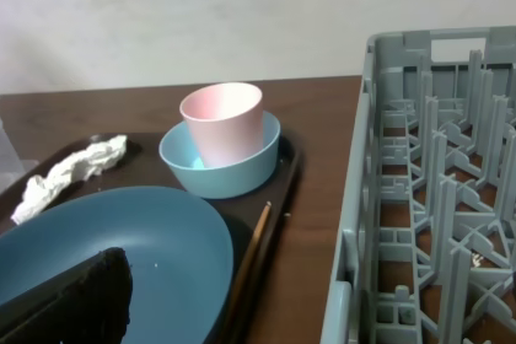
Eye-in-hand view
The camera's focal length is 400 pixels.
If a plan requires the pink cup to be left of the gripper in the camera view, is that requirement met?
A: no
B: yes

B: yes

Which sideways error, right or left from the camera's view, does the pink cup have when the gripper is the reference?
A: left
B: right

A: left

